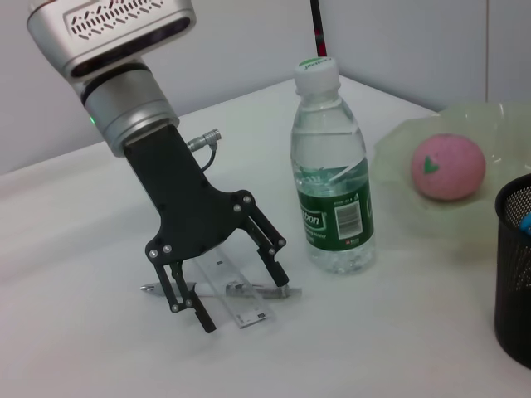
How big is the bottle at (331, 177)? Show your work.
Actual size ≈ 18.0 cm
Opposite edges: (313, 59), (347, 273)
Apparent size = √((347 − 313)² + (273 − 59)²) = 217 px
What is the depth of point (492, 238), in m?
0.43
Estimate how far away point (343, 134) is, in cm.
37.2
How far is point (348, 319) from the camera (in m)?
0.39
